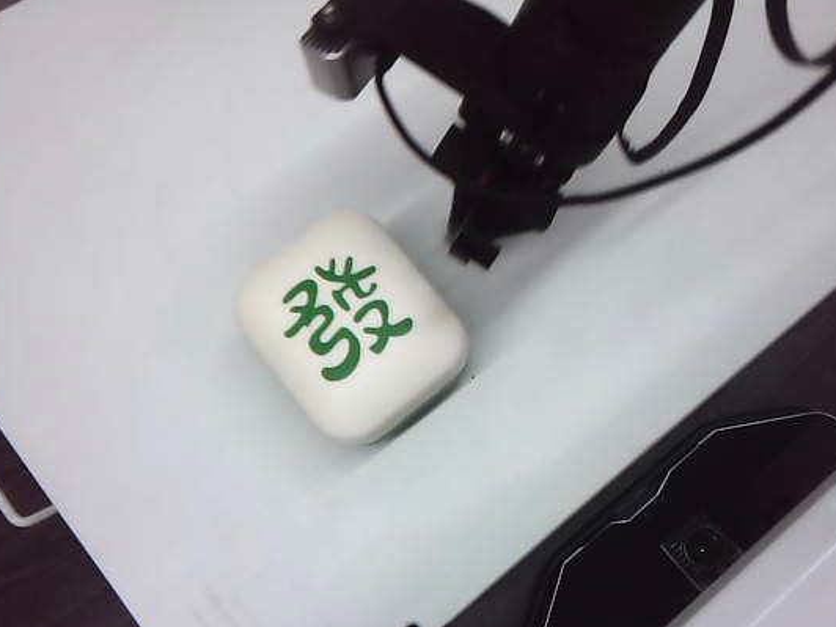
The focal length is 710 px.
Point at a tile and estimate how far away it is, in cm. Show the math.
Position in the image: (352, 324)
Edges: (287, 247), (418, 410)
Span in pixels = sqrt((418 - 287)^2 + (410 - 247)^2) = 209 px
Physical span ≈ 10.6 cm
Depth = focal length * physical span / span in pixels = 710 * 10.6 / 209 = 36.0 cm
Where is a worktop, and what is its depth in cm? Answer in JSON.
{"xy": [170, 145], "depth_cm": 43.7}
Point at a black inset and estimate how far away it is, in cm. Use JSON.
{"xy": [687, 571], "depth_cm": 91.0}
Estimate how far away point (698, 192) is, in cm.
42.9
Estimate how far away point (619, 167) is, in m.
0.432
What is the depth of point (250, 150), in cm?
43.7
